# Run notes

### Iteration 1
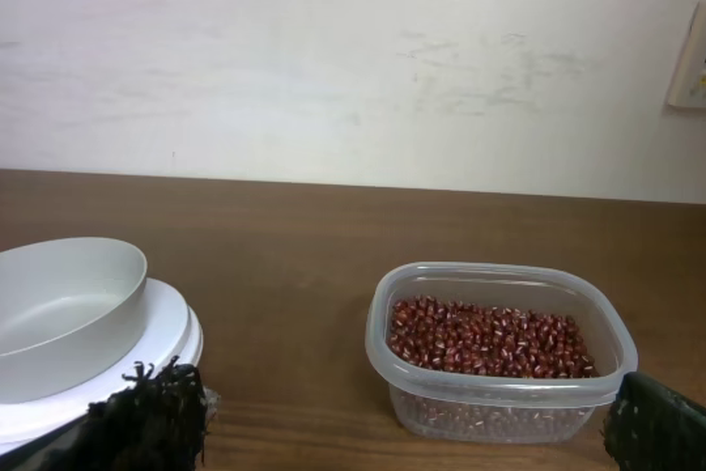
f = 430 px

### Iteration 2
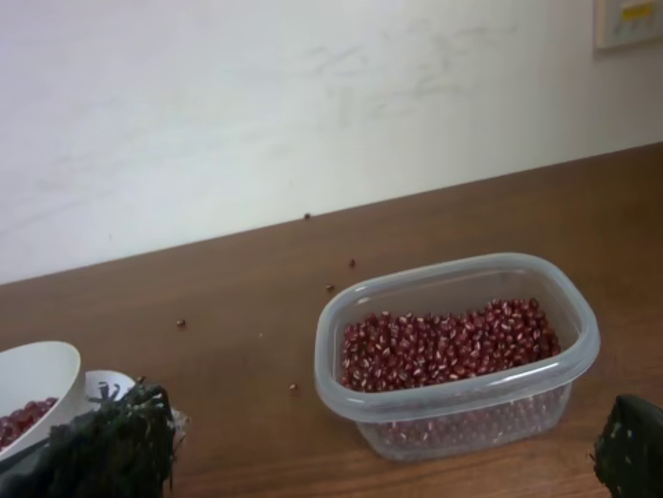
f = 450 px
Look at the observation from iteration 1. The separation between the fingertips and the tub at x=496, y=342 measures 201 mm.
